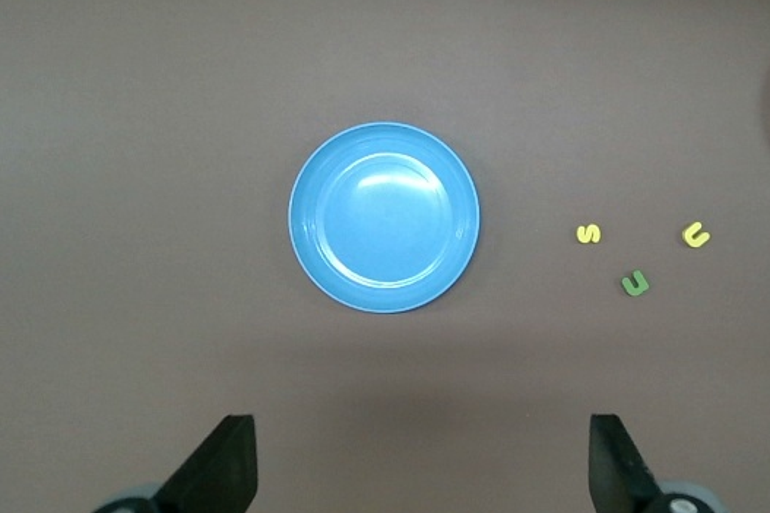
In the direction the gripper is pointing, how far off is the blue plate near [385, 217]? approximately 17.4 in
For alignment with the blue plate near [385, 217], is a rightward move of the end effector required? no
